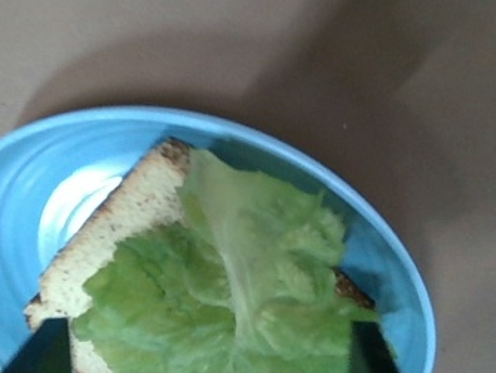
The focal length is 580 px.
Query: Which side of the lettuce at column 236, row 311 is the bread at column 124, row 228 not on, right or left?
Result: right
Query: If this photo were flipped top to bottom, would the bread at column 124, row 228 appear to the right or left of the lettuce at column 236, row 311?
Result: left
